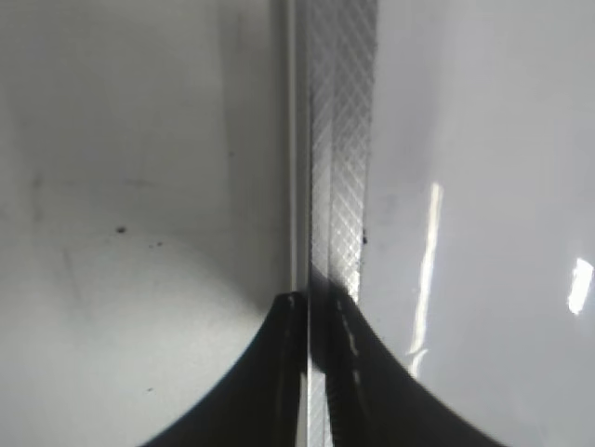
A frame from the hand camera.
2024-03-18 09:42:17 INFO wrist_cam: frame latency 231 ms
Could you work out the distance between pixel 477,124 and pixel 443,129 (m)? 0.009 meters or so.
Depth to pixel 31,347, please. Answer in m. That's 0.106 meters.
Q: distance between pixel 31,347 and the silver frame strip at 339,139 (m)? Just about 0.085 meters.
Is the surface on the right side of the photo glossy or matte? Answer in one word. Glossy
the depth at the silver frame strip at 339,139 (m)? The silver frame strip at 339,139 sits about 0.100 meters away.
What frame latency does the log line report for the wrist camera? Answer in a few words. 231 ms
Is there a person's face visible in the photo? No, there is no face visible in the photo.
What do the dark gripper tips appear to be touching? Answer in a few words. A silvery, textured strip
